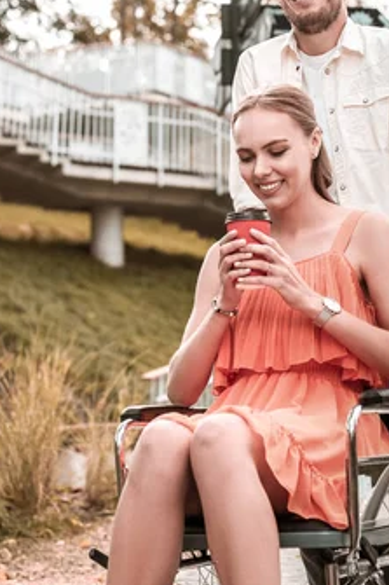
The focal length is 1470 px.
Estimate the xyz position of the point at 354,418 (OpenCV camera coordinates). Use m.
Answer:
(0.34, 0.27, 3.11)

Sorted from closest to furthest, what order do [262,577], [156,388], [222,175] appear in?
[262,577] → [156,388] → [222,175]

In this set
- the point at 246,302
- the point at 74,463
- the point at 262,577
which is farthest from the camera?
the point at 74,463

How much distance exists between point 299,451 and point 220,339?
48 cm

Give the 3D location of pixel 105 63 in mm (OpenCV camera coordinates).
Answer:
(-1824, -4687, 30301)

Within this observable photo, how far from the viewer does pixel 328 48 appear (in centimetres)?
424

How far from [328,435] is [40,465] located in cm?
558

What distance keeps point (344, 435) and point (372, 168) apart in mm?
1189

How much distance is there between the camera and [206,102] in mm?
30939

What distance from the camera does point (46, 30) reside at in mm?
38951

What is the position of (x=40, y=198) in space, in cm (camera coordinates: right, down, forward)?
(-268, -165, 2577)

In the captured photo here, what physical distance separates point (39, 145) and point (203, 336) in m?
20.8

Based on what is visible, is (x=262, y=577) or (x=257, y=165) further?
(x=257, y=165)

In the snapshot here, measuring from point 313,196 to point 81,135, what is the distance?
21191mm

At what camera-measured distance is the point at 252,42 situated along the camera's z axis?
867 cm

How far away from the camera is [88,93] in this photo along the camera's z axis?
2453 centimetres

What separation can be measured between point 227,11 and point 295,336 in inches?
223

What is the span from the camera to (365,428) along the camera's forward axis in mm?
3468

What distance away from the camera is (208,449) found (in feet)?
10.0

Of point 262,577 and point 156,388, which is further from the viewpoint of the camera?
point 156,388

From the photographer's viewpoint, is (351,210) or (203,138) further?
(203,138)

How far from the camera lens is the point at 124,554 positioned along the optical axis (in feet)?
10.0

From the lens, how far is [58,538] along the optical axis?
8322 millimetres
